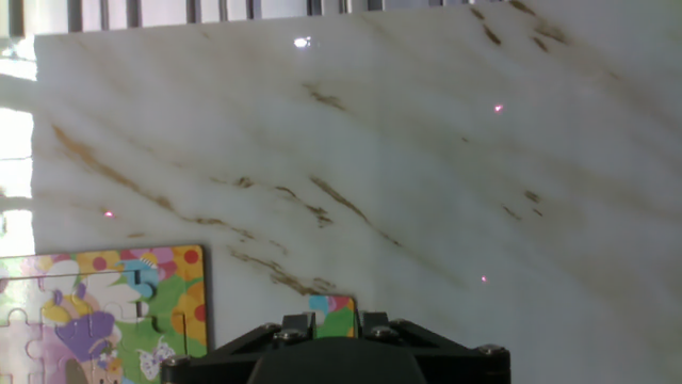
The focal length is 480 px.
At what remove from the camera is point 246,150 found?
12.43 inches

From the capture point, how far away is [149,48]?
0.320m

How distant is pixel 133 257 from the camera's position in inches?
12.17

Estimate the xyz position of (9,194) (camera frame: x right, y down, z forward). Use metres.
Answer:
(-0.221, 0.005, 0.318)

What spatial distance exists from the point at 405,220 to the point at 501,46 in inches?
5.10

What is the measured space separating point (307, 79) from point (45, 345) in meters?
0.239

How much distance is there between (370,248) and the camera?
0.311 meters

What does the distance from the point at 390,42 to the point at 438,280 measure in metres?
0.158

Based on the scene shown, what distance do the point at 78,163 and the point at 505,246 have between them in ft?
0.930

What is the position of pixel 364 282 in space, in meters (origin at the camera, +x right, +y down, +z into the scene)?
(0.013, 0.061, 0.310)

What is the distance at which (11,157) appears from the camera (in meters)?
0.319

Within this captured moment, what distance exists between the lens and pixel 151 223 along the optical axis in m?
0.315

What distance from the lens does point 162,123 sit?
31.8cm

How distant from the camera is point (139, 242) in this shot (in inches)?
12.38

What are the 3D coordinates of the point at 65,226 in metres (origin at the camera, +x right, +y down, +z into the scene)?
(-0.182, 0.026, 0.316)

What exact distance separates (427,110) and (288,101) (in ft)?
0.301

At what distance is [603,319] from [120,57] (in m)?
0.355

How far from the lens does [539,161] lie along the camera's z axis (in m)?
0.312
